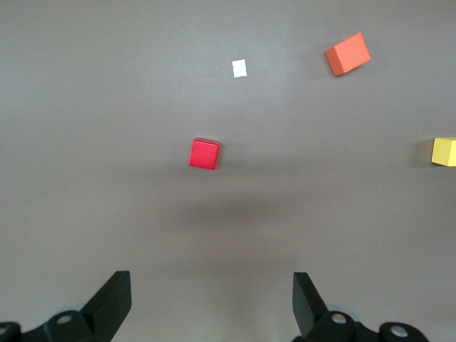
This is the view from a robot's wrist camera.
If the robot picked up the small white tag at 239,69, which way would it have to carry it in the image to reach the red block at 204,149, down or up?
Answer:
Down
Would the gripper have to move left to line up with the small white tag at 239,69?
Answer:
No
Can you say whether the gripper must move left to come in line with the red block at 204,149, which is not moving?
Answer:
Yes
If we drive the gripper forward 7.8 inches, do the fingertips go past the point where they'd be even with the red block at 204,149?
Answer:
No
